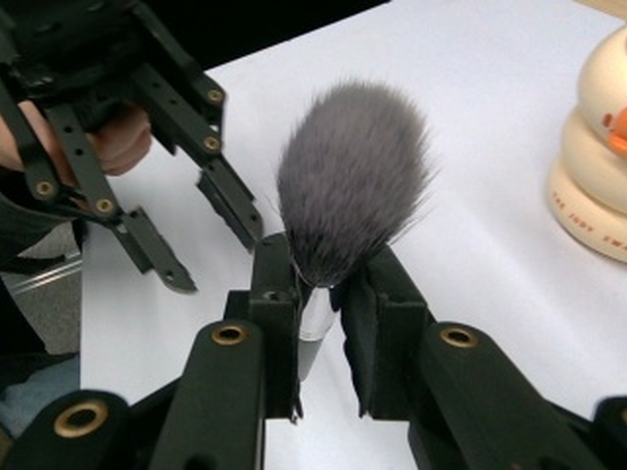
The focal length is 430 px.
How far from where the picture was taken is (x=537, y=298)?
0.24 metres

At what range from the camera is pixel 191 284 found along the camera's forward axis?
16.7cm

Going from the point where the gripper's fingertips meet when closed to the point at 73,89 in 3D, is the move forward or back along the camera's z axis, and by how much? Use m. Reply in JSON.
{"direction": "forward", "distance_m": 0.060}

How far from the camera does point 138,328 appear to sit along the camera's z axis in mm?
274

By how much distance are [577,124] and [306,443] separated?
0.703 feet

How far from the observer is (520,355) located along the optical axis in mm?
222

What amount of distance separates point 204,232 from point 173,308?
0.218ft

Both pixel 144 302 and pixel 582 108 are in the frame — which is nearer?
pixel 582 108

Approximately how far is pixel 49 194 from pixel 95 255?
177 millimetres

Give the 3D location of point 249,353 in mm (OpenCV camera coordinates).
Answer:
(-10, 18, 65)

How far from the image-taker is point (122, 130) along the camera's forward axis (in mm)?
207

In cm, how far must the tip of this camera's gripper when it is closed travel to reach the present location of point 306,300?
2.1

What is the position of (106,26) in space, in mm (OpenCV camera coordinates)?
(-89, -90, 175)

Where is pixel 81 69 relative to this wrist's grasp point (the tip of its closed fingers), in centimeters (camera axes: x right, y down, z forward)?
(-9.7, -7.6, 5.8)

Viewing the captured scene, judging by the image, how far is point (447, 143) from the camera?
33.4cm

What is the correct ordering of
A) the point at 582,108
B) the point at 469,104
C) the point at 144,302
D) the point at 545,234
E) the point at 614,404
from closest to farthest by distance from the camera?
the point at 614,404
the point at 582,108
the point at 545,234
the point at 144,302
the point at 469,104

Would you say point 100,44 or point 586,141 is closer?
point 100,44

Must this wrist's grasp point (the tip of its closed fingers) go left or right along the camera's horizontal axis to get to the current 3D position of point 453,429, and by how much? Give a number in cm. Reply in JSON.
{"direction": "right", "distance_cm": 2.0}

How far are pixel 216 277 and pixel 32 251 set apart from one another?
137.3cm

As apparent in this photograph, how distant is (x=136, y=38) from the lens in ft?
0.60

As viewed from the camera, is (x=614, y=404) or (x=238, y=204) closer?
(x=614, y=404)

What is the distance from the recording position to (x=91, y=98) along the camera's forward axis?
0.18 meters

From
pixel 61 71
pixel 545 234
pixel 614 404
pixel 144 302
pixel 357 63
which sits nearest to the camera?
pixel 614 404

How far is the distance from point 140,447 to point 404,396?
46 mm

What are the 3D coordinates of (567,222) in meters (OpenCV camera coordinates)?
(0.141, -0.007, 0.251)

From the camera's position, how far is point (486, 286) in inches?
9.83

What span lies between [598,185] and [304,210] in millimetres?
201
